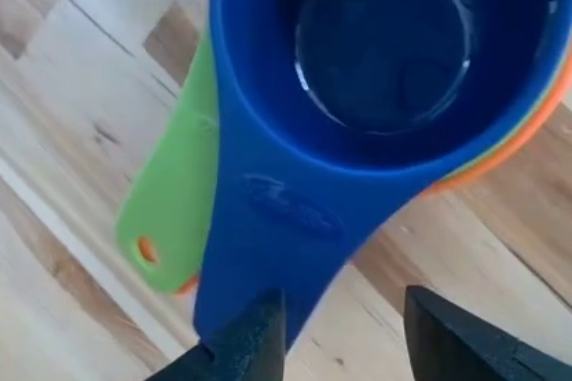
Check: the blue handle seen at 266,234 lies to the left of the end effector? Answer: Yes
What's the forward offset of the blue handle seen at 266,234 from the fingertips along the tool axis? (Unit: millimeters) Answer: That'd be 8 millimeters.
